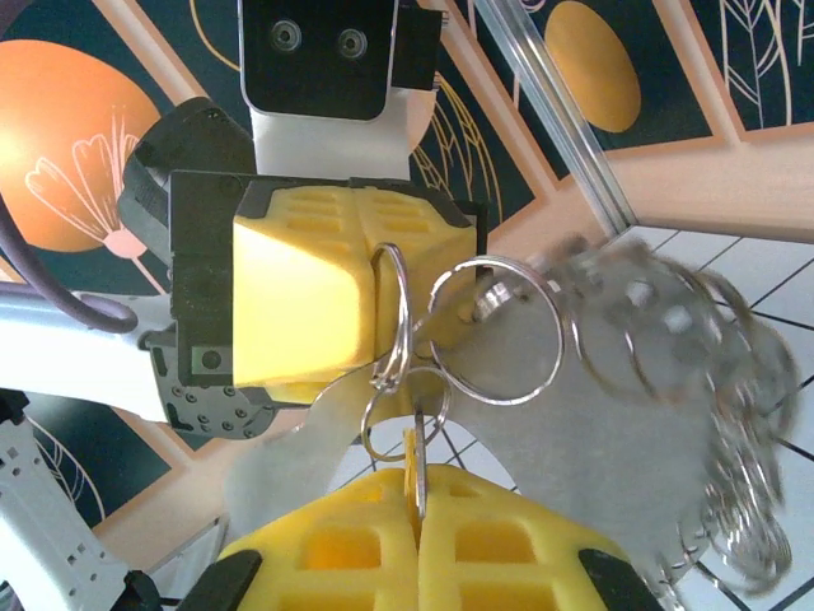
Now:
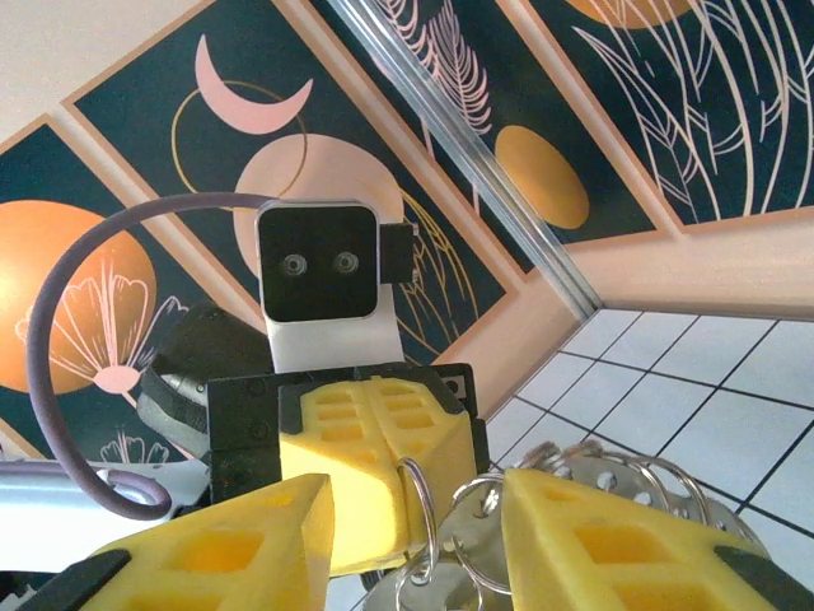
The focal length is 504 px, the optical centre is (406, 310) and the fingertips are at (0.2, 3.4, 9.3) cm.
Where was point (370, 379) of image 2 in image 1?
[364, 188]
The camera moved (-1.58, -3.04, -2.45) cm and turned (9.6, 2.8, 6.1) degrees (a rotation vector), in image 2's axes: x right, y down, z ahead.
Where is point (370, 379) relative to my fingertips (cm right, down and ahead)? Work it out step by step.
Match in image 1: (364, 188)
Lens distortion: small
With the camera's turn undone = (364, 188) rotated by (-9.6, -2.8, -6.1) degrees = (332, 280)
Parallax in y = 280 - 379 = -99 px
Pixels from centre = 280 - 310 = -30 px
Depth = (focal length * move down - pixels from centre * move ahead) / parallax = (504 * (-3.04) - (-30) * (-2.45)) / (-99) = (-1532.16 - 73.5) / (-99) = -1605.66 / (-99) = 16.2 cm
Right of the camera = (x - centre x) * depth / focal length = (370 - 406) * 16.2 / 504 = -1.2 cm
Down from the camera = (y - centre y) * depth / focal length = (379 - 310) * 16.2 / 504 = 2.2 cm
From the fingertips = (right, down, depth) - fingertips = (-1.2, 2.2, 16.2) - (0.2, 3.4, 9.3) = (-1.4, -1.2, 6.9) cm
Is that point where the fingertips would close? no
